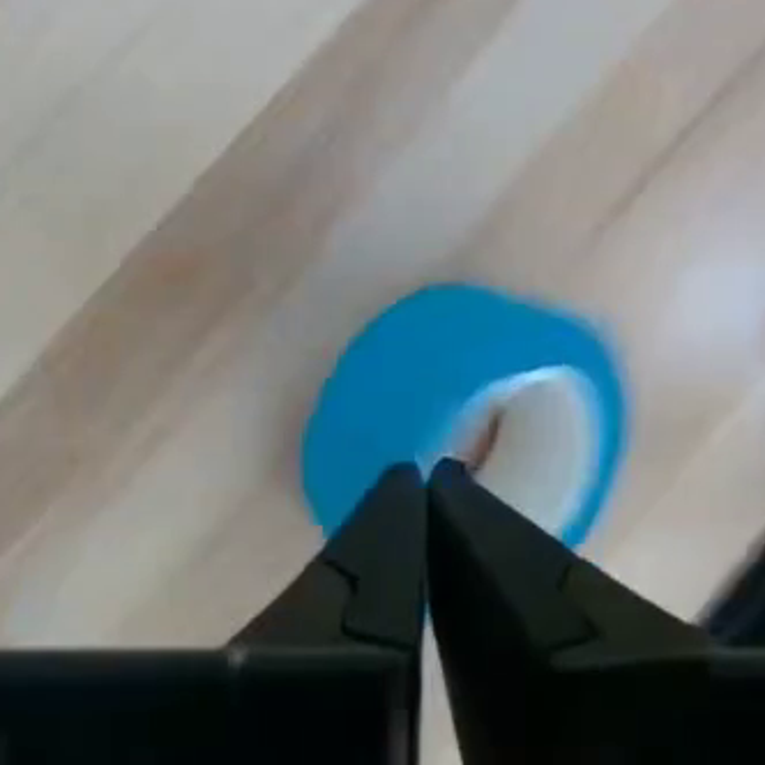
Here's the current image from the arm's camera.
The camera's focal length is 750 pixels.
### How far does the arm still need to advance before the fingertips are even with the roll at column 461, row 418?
Approx. 2.0 centimetres.

